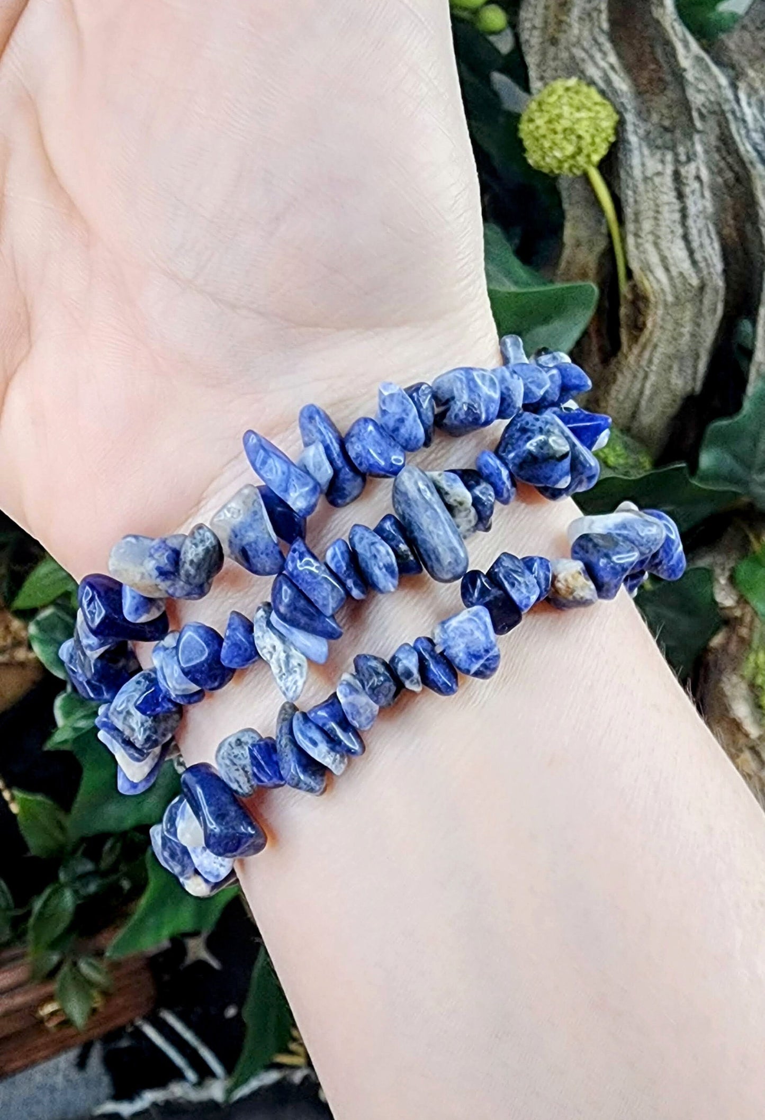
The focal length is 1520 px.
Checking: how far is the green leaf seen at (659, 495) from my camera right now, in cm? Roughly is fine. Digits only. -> 24
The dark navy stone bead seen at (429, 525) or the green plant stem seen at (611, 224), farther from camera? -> green plant stem
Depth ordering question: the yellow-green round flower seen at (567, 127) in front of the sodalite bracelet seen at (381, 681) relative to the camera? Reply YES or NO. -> NO
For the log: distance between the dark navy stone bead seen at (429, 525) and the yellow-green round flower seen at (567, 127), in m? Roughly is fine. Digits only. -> 0.09
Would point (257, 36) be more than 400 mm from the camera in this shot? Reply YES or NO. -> NO
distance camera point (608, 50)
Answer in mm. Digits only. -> 234
